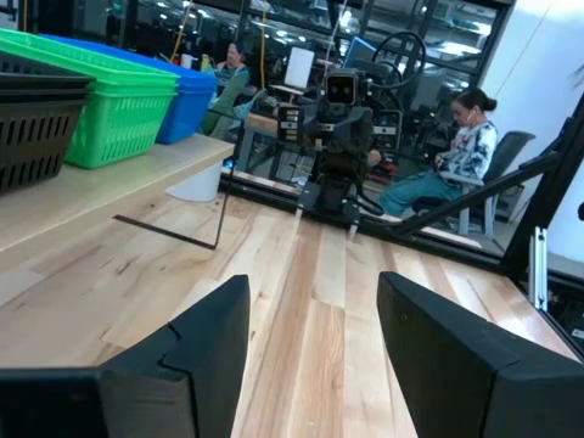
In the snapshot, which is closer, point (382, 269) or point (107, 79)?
point (107, 79)

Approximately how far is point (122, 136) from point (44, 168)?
78 millimetres

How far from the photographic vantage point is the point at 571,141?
65.3 centimetres

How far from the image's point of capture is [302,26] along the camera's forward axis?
3.46 metres

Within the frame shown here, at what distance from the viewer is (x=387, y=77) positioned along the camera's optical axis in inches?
25.62

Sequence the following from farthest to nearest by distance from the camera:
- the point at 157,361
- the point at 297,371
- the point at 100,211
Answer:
the point at 297,371 > the point at 100,211 > the point at 157,361

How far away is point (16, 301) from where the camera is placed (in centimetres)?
33.7

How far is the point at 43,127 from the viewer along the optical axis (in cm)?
19.9

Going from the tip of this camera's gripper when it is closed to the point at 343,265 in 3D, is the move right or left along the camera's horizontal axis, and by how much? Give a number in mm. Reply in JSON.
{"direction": "right", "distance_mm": 72}

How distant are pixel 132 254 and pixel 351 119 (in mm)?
337

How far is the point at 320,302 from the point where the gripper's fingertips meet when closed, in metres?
0.38

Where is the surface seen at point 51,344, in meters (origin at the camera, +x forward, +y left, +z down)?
(0.304, 0.192, 0.101)

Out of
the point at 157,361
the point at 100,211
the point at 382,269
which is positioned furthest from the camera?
the point at 382,269

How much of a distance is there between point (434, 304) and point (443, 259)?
70.9cm

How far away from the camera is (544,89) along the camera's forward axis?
131.34 inches

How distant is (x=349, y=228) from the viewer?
74.6 cm

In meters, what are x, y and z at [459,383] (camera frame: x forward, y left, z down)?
(0.067, -0.028, 0.028)

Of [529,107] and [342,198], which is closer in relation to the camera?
[342,198]

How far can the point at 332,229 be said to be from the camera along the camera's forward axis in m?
0.74

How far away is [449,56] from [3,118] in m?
3.96

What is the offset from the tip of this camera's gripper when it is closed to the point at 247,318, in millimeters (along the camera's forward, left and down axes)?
(-10, 17, 5)

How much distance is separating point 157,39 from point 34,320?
352.0 cm

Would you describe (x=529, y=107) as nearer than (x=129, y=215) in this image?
No

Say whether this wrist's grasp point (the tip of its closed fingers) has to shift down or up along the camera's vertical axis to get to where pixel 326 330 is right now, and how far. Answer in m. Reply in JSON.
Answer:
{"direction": "down", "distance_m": 0.101}

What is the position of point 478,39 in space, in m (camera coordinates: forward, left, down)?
(3.461, -1.612, -1.552)

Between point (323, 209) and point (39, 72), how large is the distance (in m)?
0.56

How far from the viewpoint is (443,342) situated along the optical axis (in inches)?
2.84
